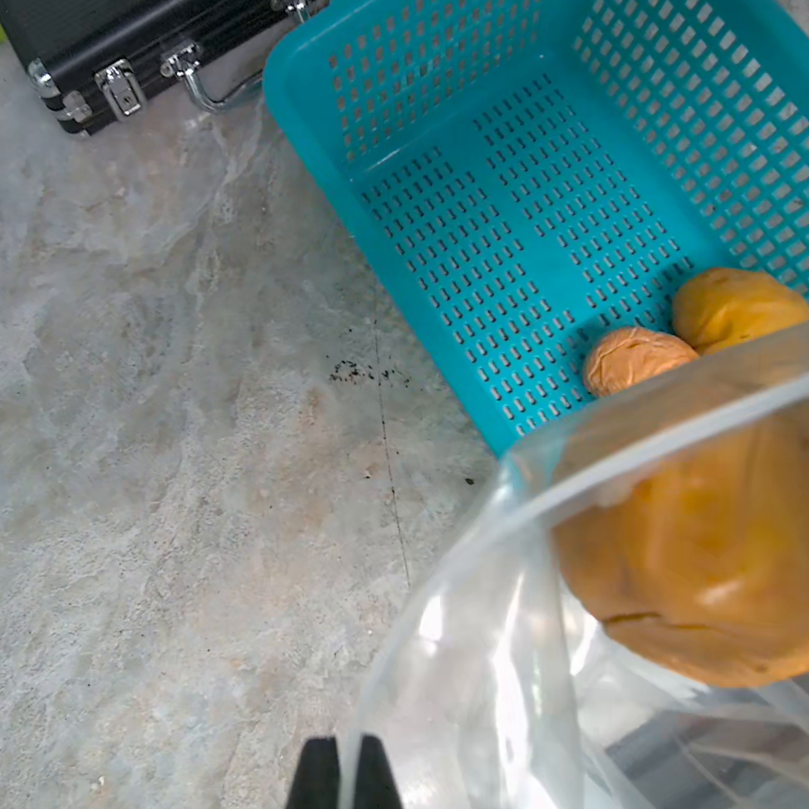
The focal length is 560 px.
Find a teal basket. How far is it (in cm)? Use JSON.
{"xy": [565, 119], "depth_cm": 41.9}
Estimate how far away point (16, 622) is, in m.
0.39
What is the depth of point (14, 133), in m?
0.44
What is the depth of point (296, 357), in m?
0.41
